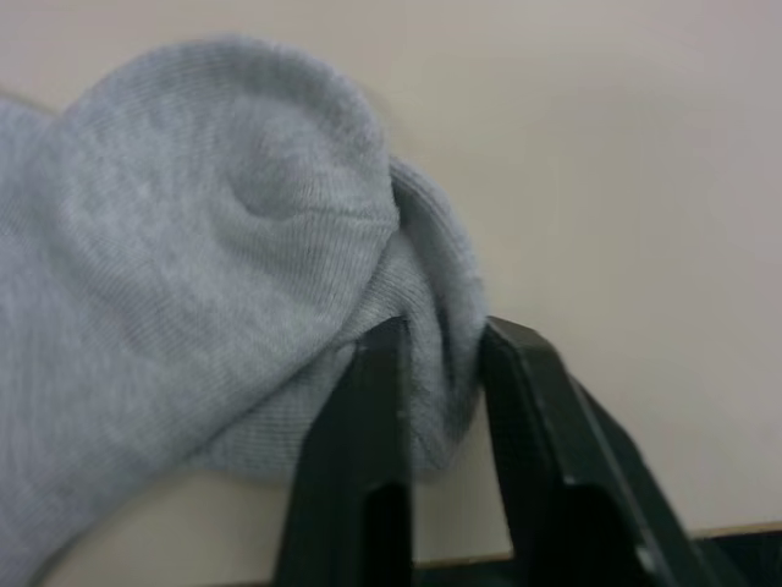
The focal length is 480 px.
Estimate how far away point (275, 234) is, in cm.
9.2
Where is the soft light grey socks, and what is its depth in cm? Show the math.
Location: (209, 245)
Endpoints: (135, 60), (253, 478)
Span in the image = √((253 − 135)² + (478 − 60)²) = 434 px
True span ≈ 8.7 cm
Depth = focal length × true span / span in the image = 480 × 8.7 / 434 = 9.6 cm
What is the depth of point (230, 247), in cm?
9.6
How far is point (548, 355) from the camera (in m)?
0.073
